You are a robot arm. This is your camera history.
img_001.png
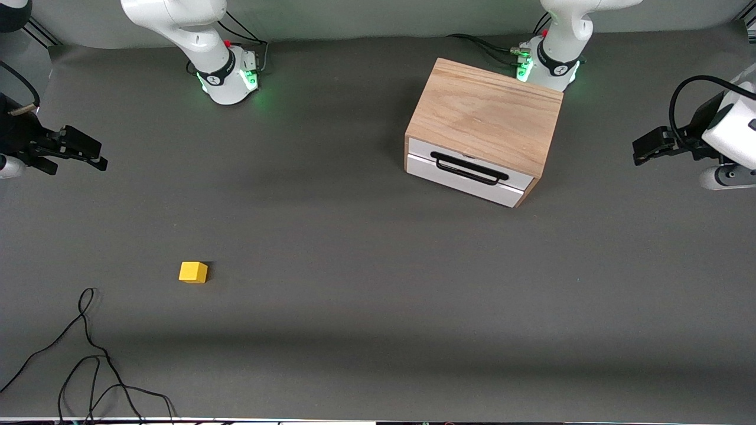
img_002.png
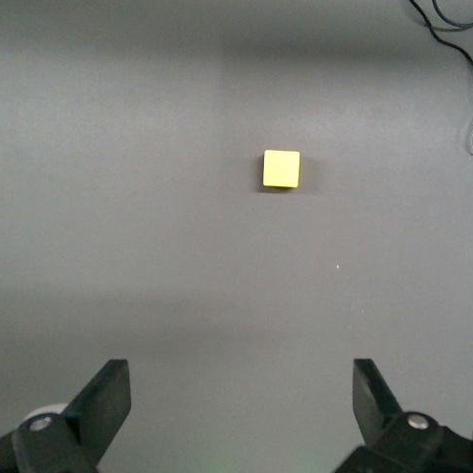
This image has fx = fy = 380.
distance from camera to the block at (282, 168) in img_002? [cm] 54.7 centimeters
